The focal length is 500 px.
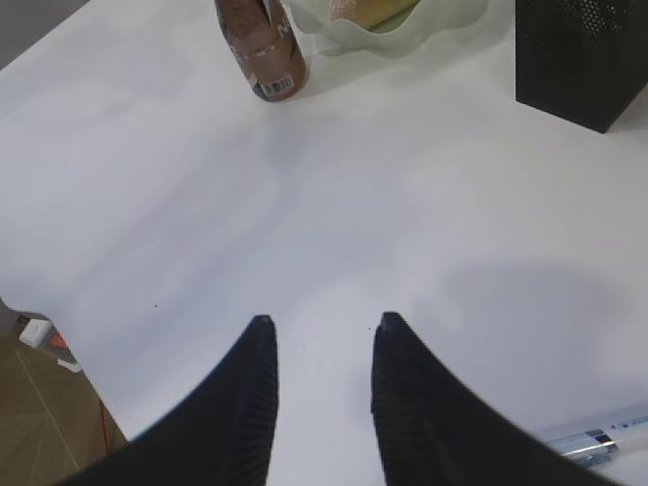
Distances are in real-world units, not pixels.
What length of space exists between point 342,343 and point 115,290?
20.7 centimetres

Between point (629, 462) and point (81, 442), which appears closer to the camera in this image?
point (629, 462)

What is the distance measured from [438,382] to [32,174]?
0.579 m

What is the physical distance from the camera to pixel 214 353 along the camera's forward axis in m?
0.351

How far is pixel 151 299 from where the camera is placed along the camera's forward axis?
396mm

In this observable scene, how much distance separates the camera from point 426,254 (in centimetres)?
34.1

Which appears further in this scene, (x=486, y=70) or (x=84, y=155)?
(x=84, y=155)

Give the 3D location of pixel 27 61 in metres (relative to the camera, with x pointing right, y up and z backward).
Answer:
(-0.421, 0.230, -0.707)

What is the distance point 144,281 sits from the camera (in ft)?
1.340

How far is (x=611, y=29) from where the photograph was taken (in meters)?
0.290

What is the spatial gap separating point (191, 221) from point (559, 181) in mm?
291

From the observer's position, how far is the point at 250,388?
3.37 inches

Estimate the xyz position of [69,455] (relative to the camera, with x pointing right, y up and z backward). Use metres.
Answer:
(-0.622, -0.562, -1.214)

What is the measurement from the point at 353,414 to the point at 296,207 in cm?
16.9

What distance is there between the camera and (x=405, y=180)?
15.03 inches

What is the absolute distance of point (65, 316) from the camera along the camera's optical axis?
416mm
